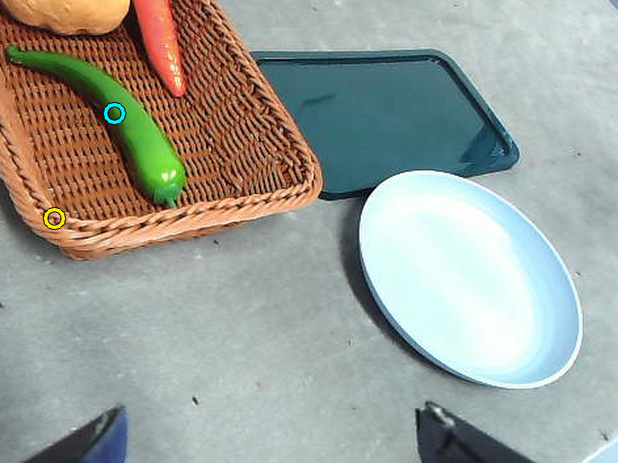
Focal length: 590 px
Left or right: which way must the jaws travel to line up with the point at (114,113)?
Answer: Left.
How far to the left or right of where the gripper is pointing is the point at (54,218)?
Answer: Left 11 centimetres.
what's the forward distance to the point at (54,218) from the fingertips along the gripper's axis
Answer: ~19 centimetres.
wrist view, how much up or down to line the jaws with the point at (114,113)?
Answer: Up 5 centimetres.
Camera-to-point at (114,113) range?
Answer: ~39 centimetres.
